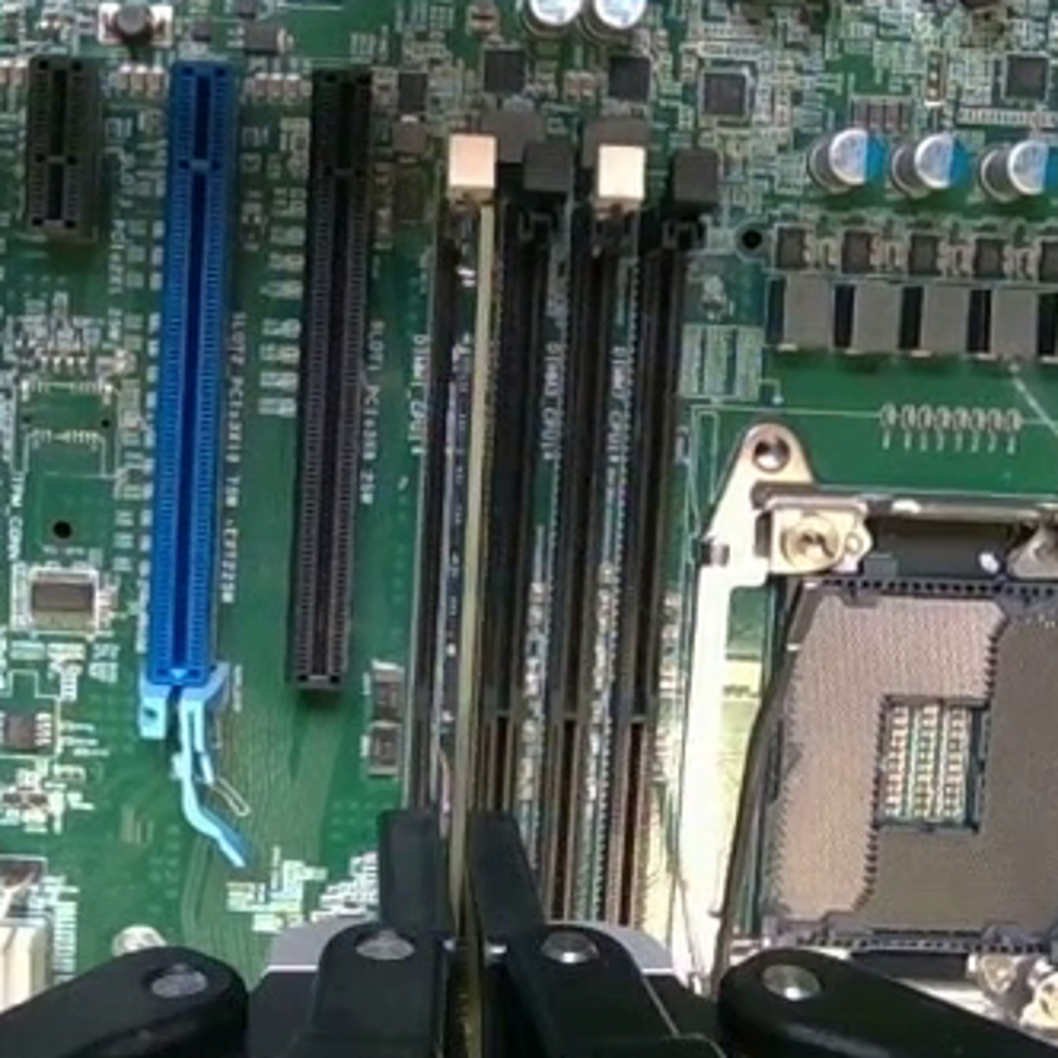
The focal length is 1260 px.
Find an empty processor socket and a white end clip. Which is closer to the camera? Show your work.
Empty processor socket: pixel (928, 766), depth ≈ 19.4 cm
White end clip: pixel (470, 167), depth ≈ 17.1 cm
Depths: 17.1 < 19.4
Closer: white end clip
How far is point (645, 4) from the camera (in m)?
0.180
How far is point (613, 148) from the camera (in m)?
0.171
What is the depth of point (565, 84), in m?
0.189
